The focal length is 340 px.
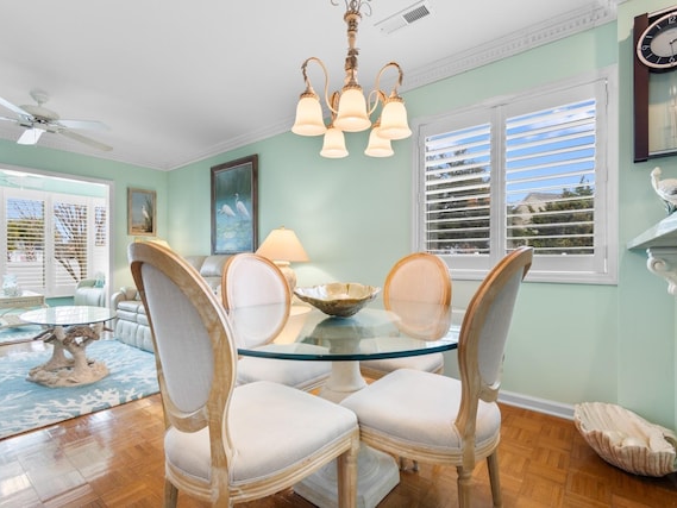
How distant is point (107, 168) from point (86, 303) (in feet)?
6.87

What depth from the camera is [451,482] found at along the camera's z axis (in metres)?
1.55

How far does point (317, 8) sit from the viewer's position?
208cm

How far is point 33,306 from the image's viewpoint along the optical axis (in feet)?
15.7

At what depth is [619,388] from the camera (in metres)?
1.82

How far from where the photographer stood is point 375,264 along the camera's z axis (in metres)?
3.09

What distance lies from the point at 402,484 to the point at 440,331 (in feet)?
2.46

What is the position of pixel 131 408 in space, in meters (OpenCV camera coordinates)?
(-1.43, 1.07, 2.36)

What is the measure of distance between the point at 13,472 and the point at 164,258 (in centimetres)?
171

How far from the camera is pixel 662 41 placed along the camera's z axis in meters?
1.68

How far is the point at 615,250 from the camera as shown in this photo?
1987 mm

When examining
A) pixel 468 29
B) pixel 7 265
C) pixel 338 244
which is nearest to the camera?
pixel 468 29

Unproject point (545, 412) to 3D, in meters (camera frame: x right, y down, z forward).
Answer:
(1.36, 1.04, 2.22)

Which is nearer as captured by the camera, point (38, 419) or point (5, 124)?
point (38, 419)

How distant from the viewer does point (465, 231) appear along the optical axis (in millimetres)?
2573

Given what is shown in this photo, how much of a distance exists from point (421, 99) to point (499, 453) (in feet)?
8.39

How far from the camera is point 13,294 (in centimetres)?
466

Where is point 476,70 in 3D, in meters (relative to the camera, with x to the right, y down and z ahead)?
(1.04, -1.38, 2.54)

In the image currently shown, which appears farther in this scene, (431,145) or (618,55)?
(431,145)

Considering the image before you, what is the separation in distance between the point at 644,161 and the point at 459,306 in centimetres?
138

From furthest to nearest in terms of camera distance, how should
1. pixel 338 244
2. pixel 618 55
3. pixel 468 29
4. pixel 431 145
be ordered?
pixel 338 244 > pixel 431 145 > pixel 468 29 > pixel 618 55

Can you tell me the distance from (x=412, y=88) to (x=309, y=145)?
1.22 m
